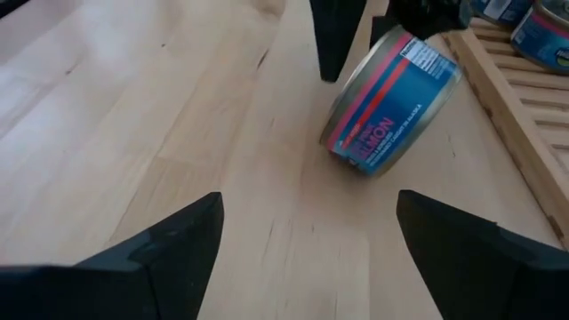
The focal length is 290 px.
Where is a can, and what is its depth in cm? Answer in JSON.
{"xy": [404, 80], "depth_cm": 14.6}
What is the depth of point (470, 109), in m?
0.26
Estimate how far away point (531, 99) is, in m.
0.27
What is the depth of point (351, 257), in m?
0.17
